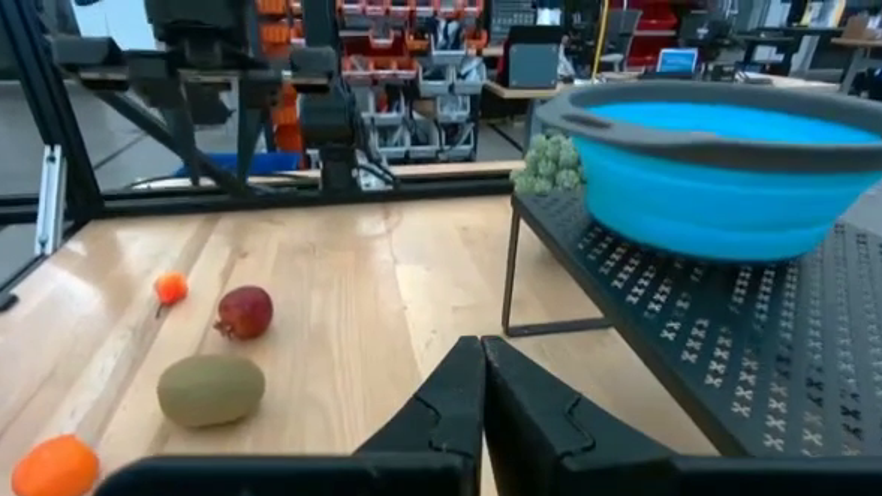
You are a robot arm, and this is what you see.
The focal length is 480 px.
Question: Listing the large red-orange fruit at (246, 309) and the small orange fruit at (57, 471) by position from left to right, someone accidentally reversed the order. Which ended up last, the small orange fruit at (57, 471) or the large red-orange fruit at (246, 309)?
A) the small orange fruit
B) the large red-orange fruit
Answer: A) the small orange fruit

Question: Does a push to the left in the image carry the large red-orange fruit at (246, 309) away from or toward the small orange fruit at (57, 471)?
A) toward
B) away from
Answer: A) toward

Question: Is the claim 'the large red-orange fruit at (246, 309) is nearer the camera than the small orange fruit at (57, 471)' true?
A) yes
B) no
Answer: B) no

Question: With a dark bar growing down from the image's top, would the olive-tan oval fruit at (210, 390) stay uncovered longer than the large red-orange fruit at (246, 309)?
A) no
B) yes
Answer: B) yes

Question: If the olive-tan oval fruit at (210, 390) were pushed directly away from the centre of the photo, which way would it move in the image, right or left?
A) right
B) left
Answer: B) left

